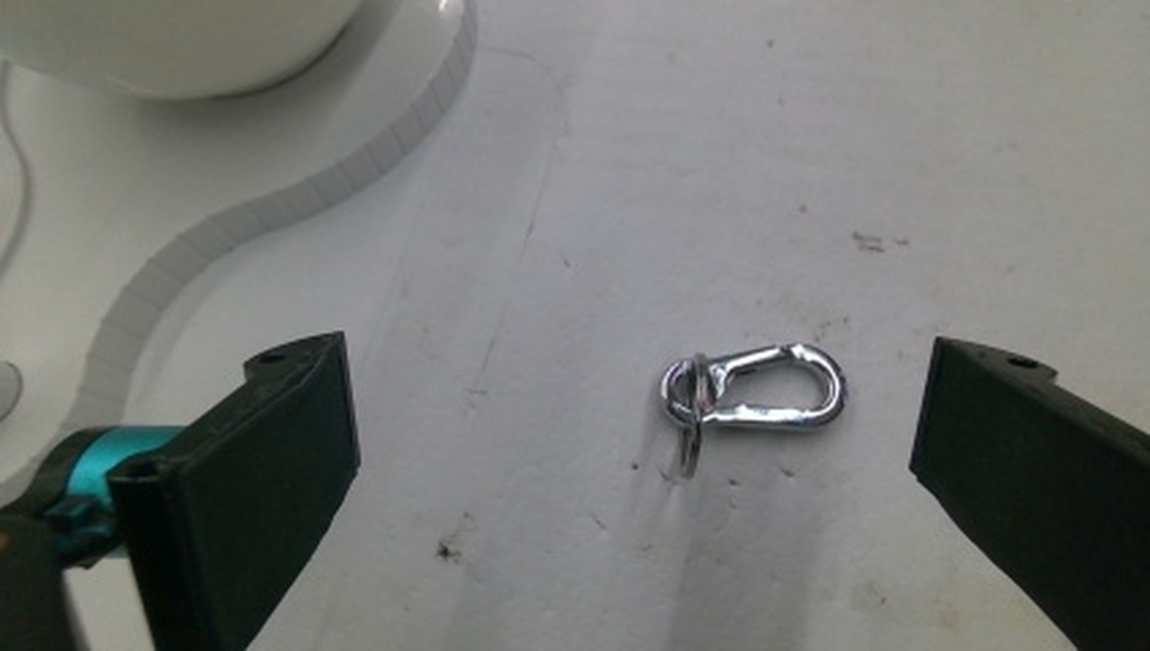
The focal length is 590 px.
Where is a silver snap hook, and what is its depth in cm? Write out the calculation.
Location: (695, 378)
Endpoints: (676, 422), (832, 361)
Apparent size = √((832 − 676)² + (422 − 361)²) = 168 px
Actual size ≈ 4.6 cm
Distance = focal length × actual size / apparent size = 590 × 4.6 / 168 = 16.2 cm
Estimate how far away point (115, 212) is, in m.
0.18
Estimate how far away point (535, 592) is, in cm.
14.2
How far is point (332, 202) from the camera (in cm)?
19.0
